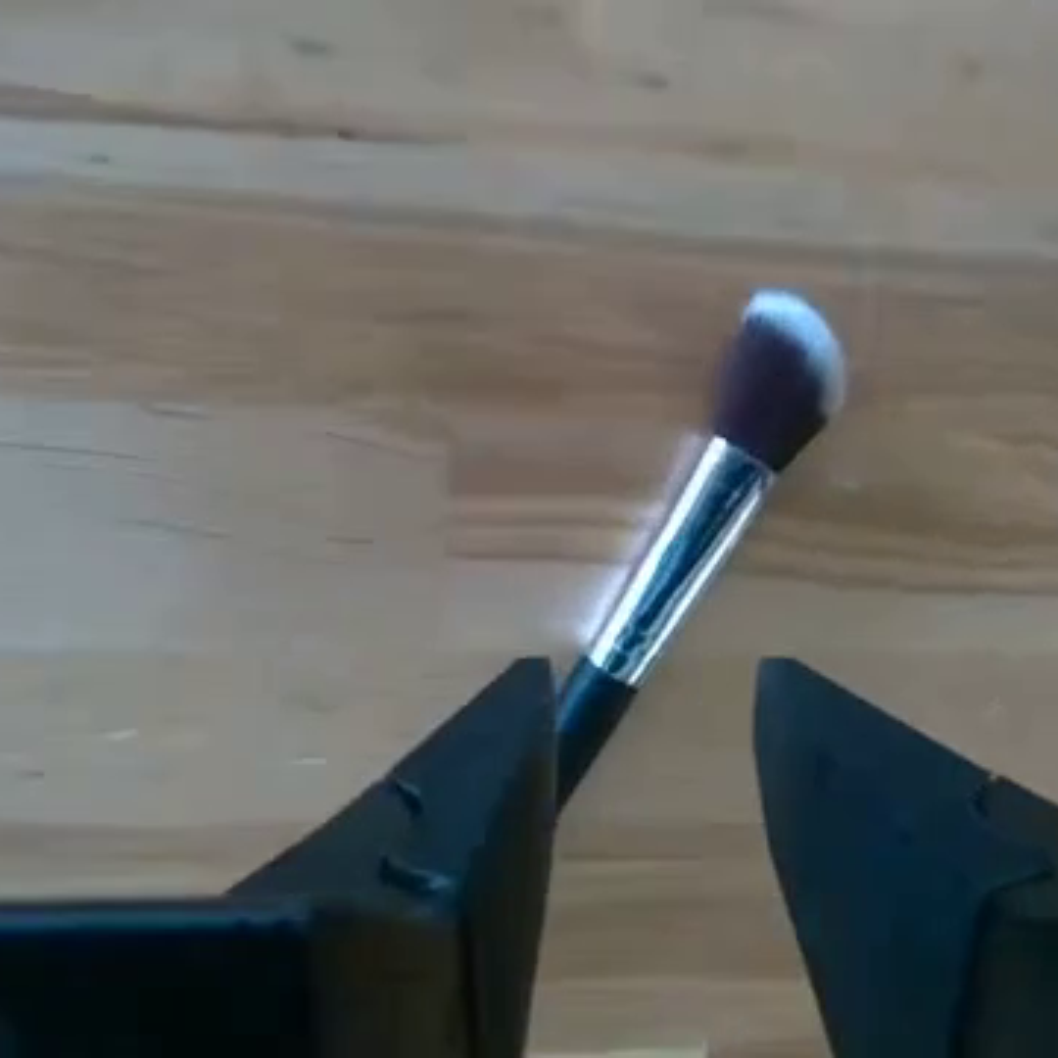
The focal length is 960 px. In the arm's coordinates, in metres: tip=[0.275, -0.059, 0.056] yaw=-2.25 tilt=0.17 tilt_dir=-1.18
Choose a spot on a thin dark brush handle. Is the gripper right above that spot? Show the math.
Thin dark brush handle: at (592, 709)
Going straight down, the gripper lands at: (606, 549)
Offset right in the picture ≈ -0.002 m
Offset up in the picture ≈ -0.029 m
Picture right, in the arm's axes = (cos(yaw), sin(yaw)) = (cos(-2.25), sin(-2.25)) = (-0.628, -0.778)
Picture up, in the arm's axes = (-sin(yaw), cos(yaw)) = (0.778, -0.628)
Move = offset right × picture right + offset up × picture up = -0.002 × (-0.628, -0.778) + (-0.029) × (0.778, -0.628) = (-0.021, 0.020) m
Target = tip + move = (0.275, -0.059) + (-0.021, 0.020) = (0.254, -0.039) m
Distance to move = √((-0.021)² + 0.020²) = 0.029 m
Lined up (within 0.02 m)? 0.029 ≥ 0.02, so no
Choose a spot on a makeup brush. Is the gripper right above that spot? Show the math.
Makeup brush: at (786, 371)
Going straight down, the gripper lands at: (606, 549)
Offset right in the picture ≈ 0.031 m
Offset up in the picture ≈ 0.033 m
Picture right, in the arm's axes = (cos(yaw), sin(yaw)) = (cos(-2.25), sin(-2.25)) = (-0.628, -0.778)
Picture up, in the arm's axes = (-sin(yaw), cos(yaw)) = (0.778, -0.628)
Move = offset right × picture right + offset up × picture up = 0.031 × (-0.628, -0.778) + 0.033 × (0.778, -0.628) = (0.006, -0.045) m
Target = tip + move = (0.275, -0.059) + (0.006, -0.045) = (0.281, -0.104) m
Distance to move = √(0.006² + (-0.045)²) = 0.045 m
Lined up (within 0.02 m)? 0.045 ≥ 0.02, so no
